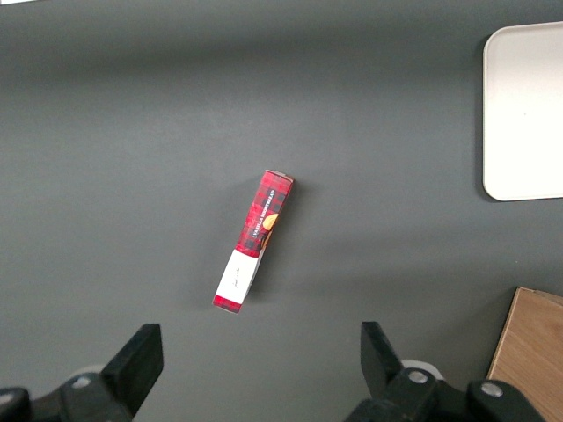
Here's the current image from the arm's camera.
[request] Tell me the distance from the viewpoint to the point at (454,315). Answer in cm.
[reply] The point at (454,315) sits about 56.5 centimetres away.
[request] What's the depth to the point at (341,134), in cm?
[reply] Looks like 53.0 centimetres.
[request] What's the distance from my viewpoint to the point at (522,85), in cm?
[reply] Looks like 51.5 centimetres.
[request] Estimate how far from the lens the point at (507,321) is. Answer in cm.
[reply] 55.7 centimetres or so.
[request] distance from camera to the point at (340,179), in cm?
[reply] Around 53.9 centimetres.
